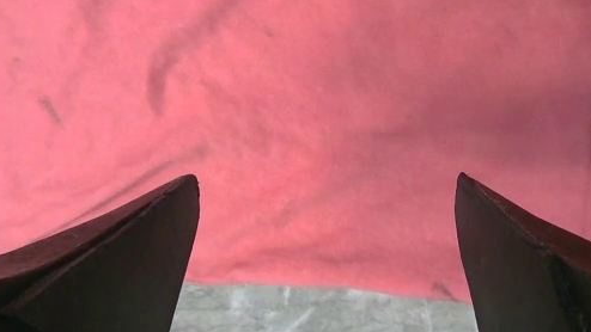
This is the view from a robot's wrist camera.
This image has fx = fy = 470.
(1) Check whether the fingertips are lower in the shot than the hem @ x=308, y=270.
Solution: no
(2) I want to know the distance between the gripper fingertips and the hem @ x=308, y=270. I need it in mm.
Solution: 102 mm
